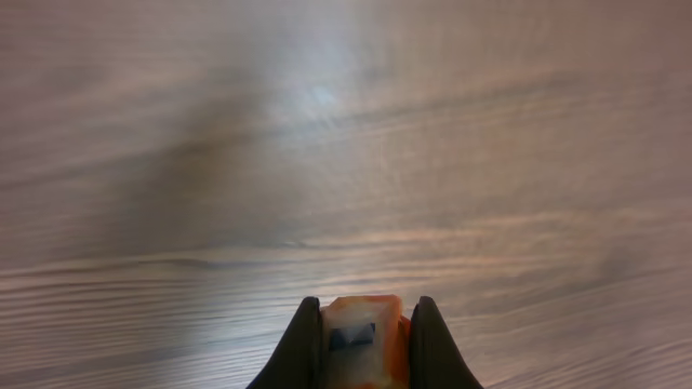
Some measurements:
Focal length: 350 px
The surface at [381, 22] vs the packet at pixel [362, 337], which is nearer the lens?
The packet at pixel [362, 337]
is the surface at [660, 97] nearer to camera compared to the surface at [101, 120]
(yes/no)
No
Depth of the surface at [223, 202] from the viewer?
~9.4 inches
